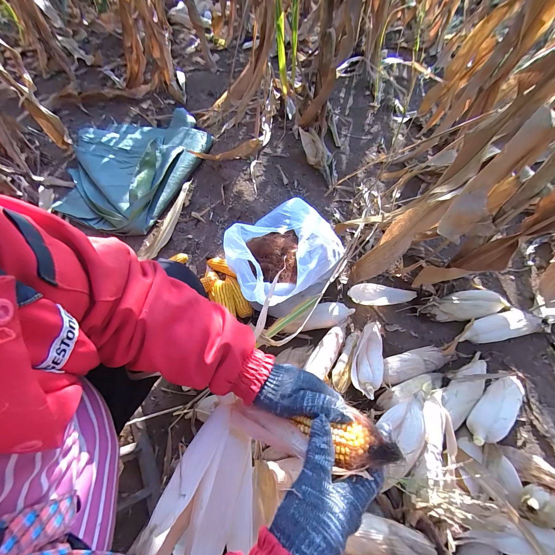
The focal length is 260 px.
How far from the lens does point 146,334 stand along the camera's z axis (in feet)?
0.962

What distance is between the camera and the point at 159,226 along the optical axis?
1113 millimetres

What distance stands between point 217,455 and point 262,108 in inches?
89.53

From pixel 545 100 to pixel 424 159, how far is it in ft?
3.240

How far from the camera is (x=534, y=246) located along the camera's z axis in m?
1.024

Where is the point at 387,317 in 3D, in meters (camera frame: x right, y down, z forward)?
(0.339, 0.124, 0.816)

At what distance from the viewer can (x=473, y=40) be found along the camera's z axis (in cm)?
119.5

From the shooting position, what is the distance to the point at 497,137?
48.0 centimetres

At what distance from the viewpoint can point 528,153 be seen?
1.430ft

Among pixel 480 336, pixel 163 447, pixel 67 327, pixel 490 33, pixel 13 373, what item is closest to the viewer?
pixel 13 373

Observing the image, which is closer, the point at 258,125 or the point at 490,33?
the point at 490,33

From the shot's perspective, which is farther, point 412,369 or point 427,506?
point 412,369

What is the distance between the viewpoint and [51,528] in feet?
0.646

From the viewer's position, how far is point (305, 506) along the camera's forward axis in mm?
242

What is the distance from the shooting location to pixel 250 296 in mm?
581

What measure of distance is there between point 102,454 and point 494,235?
0.868 metres

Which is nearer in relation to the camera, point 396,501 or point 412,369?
point 396,501

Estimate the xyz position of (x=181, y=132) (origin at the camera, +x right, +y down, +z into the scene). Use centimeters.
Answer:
(-59.0, -89.5, 163.4)

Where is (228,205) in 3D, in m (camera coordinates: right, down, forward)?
(-0.210, -0.308, 1.129)

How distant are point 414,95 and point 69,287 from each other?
2401 mm

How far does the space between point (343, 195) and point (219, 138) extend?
86.9cm

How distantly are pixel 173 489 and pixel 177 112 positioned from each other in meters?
2.116

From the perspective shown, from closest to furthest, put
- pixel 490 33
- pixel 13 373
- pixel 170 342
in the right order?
pixel 13 373 → pixel 170 342 → pixel 490 33
